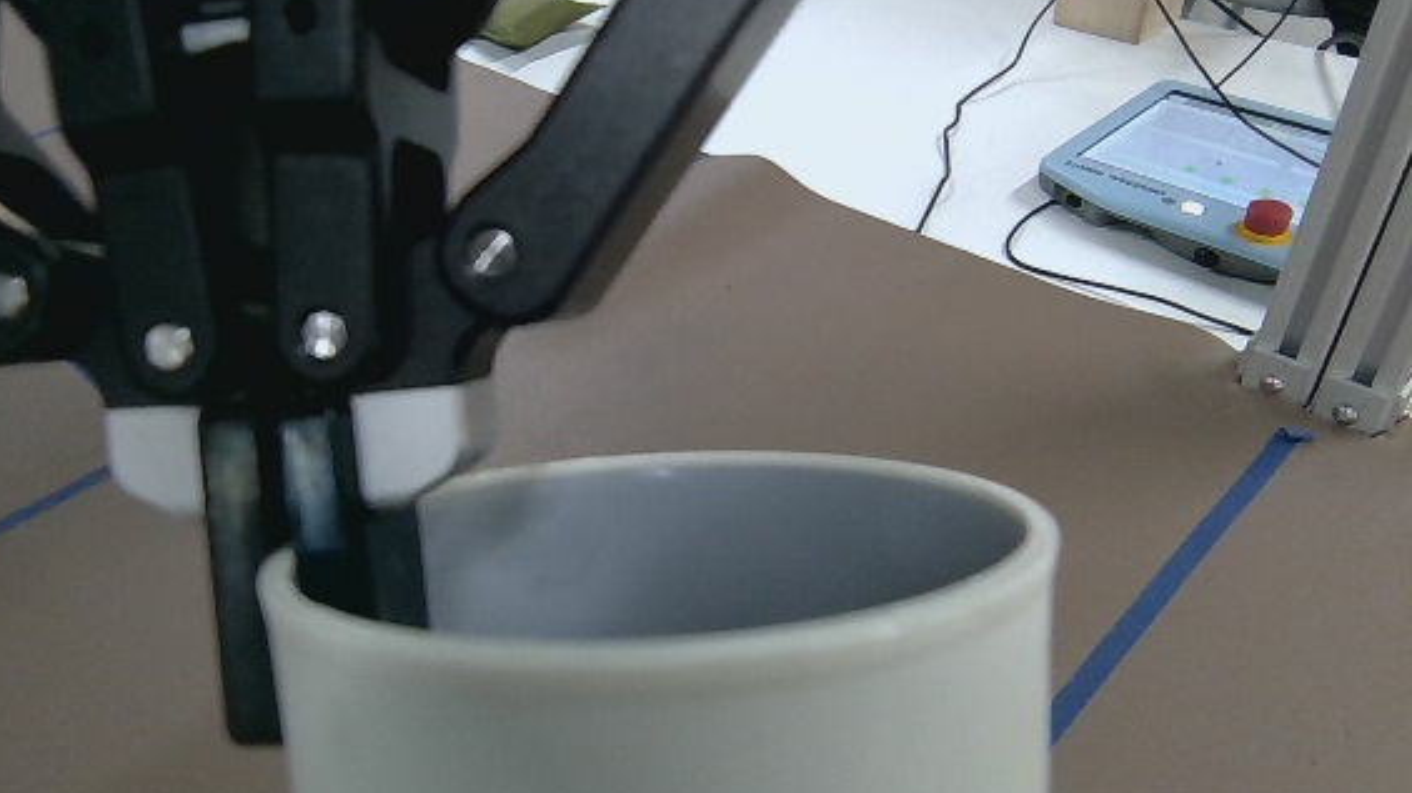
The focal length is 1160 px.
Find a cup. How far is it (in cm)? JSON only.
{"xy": [702, 764], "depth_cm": 10.9}
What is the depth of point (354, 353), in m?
0.130
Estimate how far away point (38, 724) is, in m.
0.441
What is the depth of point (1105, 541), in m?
0.486
